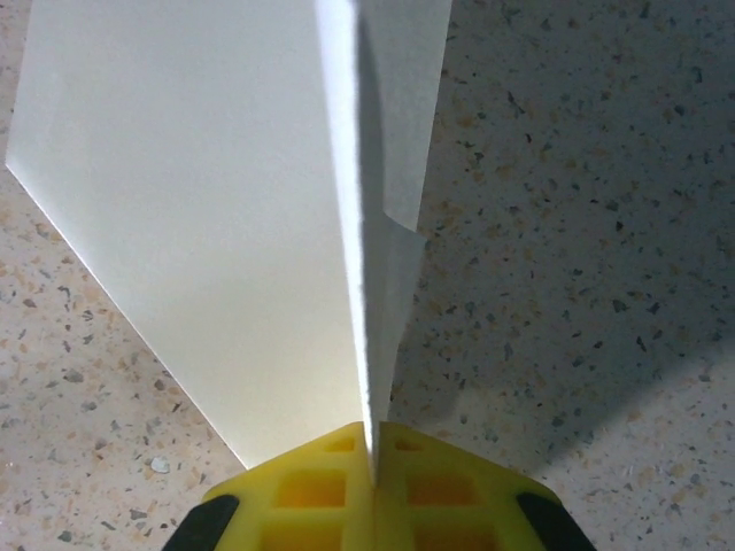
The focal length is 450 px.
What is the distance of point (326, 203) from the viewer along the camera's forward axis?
110 mm

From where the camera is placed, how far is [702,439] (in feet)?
0.399

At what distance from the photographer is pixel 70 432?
4.31 inches

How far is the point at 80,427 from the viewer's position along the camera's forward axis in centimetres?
11.0

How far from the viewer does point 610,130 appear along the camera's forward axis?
0.118 meters

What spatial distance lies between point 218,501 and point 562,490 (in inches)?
3.76

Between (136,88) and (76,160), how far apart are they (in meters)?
0.022

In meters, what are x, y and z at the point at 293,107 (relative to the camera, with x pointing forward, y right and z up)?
(0.109, -0.019, 0.042)

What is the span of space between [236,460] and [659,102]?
0.145 metres

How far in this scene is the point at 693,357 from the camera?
0.121 meters

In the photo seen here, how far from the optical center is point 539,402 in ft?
0.388

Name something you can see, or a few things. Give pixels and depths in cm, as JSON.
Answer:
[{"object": "speckled desk", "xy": [574, 230], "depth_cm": 11.8}]

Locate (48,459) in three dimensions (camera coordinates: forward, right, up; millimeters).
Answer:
(109, -79, -44)

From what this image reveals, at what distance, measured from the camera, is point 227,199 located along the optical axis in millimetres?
109

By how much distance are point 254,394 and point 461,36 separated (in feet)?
0.344
